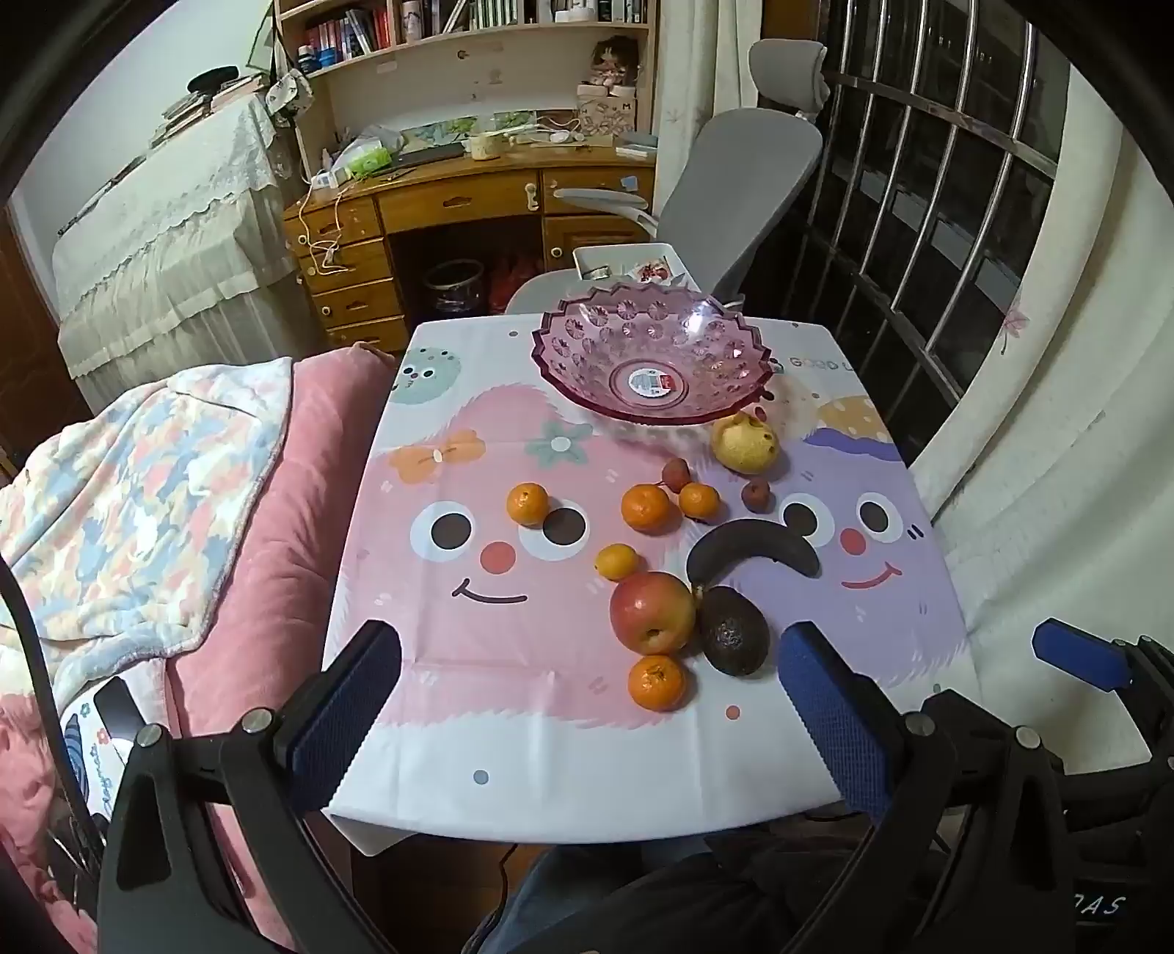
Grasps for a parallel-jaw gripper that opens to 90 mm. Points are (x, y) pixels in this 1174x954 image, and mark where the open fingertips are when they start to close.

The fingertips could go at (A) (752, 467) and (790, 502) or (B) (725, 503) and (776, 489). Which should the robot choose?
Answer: B

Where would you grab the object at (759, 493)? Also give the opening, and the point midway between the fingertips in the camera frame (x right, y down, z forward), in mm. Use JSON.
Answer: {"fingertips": [[732, 503], [773, 498]], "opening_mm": 47, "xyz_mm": [172, 3, 440]}

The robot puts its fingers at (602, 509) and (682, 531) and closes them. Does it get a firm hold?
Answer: Yes

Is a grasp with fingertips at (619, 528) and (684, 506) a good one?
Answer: No

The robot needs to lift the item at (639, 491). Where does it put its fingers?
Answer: [[610, 510], [676, 522]]

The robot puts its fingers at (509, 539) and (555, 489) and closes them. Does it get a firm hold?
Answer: Yes

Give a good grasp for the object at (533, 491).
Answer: [[498, 518], [559, 506]]

